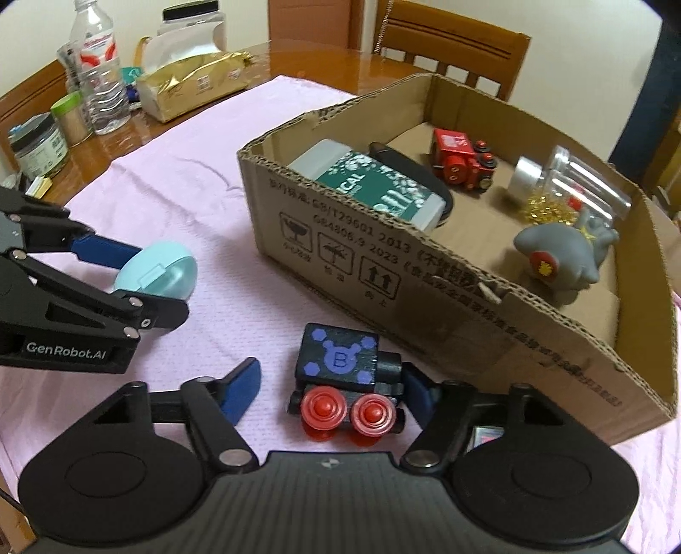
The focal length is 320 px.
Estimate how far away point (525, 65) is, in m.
1.199
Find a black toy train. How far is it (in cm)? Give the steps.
Pixel: (348, 385)
Opposite edges: (343, 429), (360, 331)
Apparent size = √((360 − 343)² + (429 − 331)²) = 99 px
Real size ≈ 4.5 cm
Distance from the camera = focal length × real size ÷ apparent size = 320 × 4.5 ÷ 99 = 14.5 cm
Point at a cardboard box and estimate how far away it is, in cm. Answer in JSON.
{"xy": [452, 293], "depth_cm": 11.7}
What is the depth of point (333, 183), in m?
0.160
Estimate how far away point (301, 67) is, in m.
0.425
